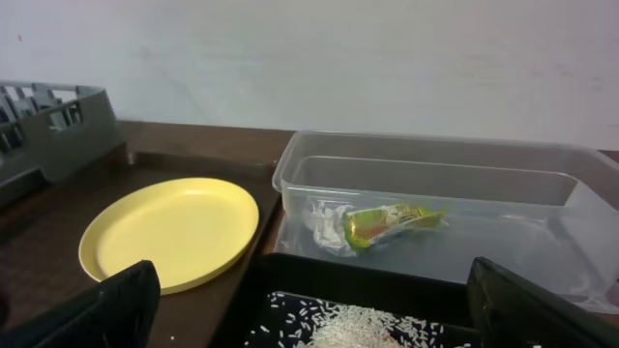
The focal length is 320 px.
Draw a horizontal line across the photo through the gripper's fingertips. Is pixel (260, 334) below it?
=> Yes.
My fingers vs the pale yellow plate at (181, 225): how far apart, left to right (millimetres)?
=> Maybe 148mm left.
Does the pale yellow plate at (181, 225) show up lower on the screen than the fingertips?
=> No.
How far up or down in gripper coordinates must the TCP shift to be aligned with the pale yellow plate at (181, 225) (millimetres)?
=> Move 138mm down.
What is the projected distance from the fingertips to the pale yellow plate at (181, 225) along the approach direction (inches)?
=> That'd be 9.2in.
